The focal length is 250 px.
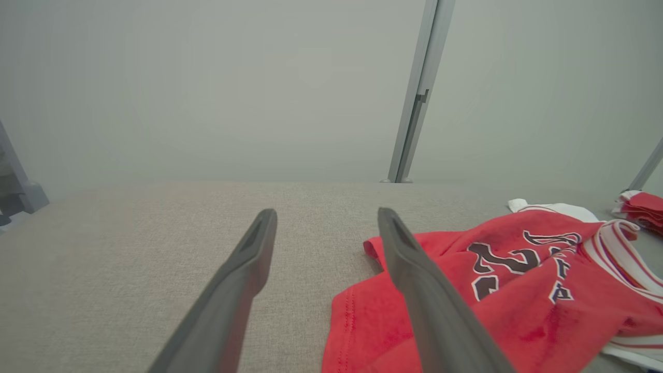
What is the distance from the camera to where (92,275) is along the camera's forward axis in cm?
22.7

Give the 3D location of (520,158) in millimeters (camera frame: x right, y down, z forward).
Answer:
(615, -72, 816)

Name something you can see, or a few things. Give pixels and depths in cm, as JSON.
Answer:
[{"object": "garment", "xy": [518, 290], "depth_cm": 20.2}]

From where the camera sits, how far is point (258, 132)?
651 millimetres

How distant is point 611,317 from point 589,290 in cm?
6.2

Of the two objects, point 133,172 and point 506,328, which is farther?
point 133,172

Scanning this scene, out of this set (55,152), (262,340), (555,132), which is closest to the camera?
(262,340)

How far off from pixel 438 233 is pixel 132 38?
0.672 m

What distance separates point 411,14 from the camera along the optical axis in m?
0.585

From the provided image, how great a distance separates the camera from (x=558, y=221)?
0.303 m

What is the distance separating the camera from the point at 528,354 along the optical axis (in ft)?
0.589

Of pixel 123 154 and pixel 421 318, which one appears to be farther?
pixel 123 154

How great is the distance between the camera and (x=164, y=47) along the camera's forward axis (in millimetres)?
528

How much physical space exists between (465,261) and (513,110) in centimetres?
70.1

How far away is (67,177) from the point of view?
615 mm

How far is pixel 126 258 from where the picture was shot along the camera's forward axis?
24.8cm

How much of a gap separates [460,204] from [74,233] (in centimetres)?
50.9

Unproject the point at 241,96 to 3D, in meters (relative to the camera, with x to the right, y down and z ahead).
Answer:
(-0.207, -0.199, 0.604)
